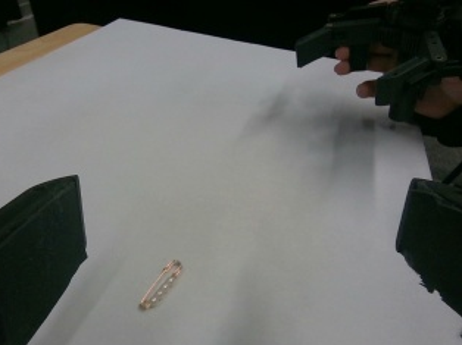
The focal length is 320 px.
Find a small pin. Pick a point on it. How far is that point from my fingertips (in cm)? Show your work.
Where the fingertips would meet: pixel (237, 197), depth ≈ 11.4 cm
Small pin: pixel (161, 285), depth ≈ 20.5 cm
Forward = object depth - fingertip depth = 20.5 - 11.4 = 9.1 cm
Right of the fingertips ≈ -4.1 cm
Down from the fingertips ≈ 6.3 cm
Straight-line distance = √(forward² + right² + down²) = √(9.1² + (-4.1)² + 6.3²) = 11.8 cm
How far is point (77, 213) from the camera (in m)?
0.08
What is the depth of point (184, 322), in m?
0.19
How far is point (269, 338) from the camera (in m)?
0.18
